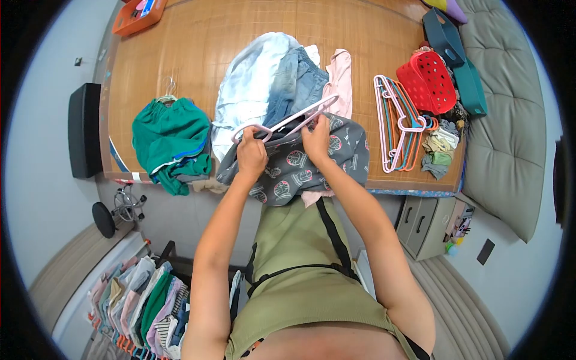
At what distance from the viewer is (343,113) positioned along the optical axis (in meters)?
0.607

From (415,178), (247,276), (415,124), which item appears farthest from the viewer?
(415,178)

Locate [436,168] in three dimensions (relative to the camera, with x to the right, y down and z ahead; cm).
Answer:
(70.2, -6.3, 65.1)

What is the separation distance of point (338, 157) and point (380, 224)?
31.9 cm

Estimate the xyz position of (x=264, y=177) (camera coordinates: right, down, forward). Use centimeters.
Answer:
(-7.6, -1.5, 61.9)

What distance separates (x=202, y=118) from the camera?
0.560 meters

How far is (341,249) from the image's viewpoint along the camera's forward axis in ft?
1.519

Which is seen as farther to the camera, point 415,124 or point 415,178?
point 415,178

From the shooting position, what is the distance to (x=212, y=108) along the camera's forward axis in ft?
2.013

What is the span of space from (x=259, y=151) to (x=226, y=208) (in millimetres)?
139

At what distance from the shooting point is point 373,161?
27.81 inches

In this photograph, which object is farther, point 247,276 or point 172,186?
point 172,186

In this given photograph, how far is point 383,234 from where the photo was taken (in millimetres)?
304

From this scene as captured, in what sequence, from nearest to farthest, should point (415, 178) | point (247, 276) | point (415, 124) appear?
point (247, 276), point (415, 124), point (415, 178)

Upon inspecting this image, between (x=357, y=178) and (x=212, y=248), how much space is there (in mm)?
589

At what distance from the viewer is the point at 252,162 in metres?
0.398

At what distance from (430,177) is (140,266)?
172.7cm

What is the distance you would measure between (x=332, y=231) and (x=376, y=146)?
39.9cm

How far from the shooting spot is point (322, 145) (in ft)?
1.446

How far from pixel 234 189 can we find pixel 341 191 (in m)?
0.232

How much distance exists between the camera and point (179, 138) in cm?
59.2

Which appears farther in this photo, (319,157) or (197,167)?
(197,167)

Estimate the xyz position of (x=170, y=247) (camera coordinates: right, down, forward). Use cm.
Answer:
(-96.3, 54.3, 124.0)
